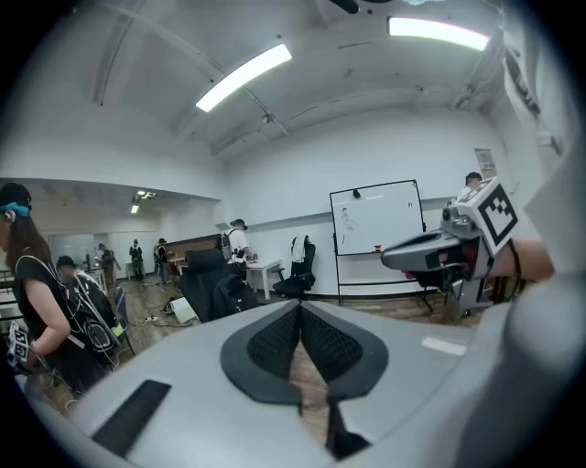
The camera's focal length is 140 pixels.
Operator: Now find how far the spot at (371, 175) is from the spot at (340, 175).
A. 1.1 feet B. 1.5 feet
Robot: B. 1.5 feet
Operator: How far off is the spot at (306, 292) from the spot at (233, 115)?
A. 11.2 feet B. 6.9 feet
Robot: A. 11.2 feet
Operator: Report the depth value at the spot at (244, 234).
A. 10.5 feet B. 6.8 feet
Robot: B. 6.8 feet
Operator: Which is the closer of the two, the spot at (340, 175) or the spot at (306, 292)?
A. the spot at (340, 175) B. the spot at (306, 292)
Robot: A. the spot at (340, 175)
